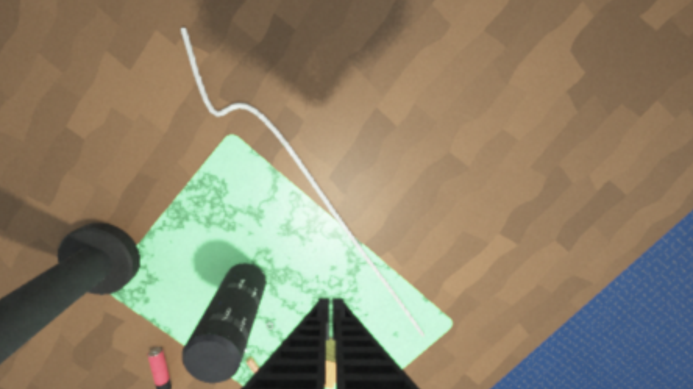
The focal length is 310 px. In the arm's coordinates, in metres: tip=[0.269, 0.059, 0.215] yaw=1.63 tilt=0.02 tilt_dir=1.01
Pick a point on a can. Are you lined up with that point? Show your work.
Can: at (225, 325)
Spot straight below the gripper: (327, 192)
Error right in the image ≈ -0.094 m
Error up in the image ≈ -0.093 m
Image right, in the arm's axes = (cos(yaw), sin(yaw)) = (cos(1.63), sin(1.63)) = (-0.059, 0.998)
Image up, in the arm's axes = (-sin(yaw), cos(yaw)) = (-0.998, -0.059)
Move = error right · image right + error up · image up = -0.094 · (-0.059, 0.998) + (-0.093) · (-0.998, -0.059) = (0.098, -0.088) m
Target = tip + move = (0.269, 0.059) + (0.098, -0.088) = (0.367, -0.029) m
Length of the move = √(0.098² + (-0.088)²) = 0.132 m
Lined up (within 0.02 m)? 0.132 ≥ 0.02, so no
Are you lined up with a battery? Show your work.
Battery: at (159, 371)
Spot straight below the gripper: (327, 192)
Error right in the image ≈ -0.226 m
Error up in the image ≈ -0.244 m
Image right, in the arm's axes = (cos(yaw), sin(yaw)) = (cos(1.63), sin(1.63)) = (-0.059, 0.998)
Image up, in the arm's axes = (-sin(yaw), cos(yaw)) = (-0.998, -0.059)
Move = error right · image right + error up · image up = -0.226 · (-0.059, 0.998) + (-0.244) · (-0.998, -0.059) = (0.257, -0.211) m
Target = tip + move = (0.269, 0.059) + (0.257, -0.211) = (0.526, -0.152) m
Length of the move = √(0.257² + (-0.211)²) = 0.333 m
Lined up (within 0.02 m)? 0.333 ≥ 0.02, so no
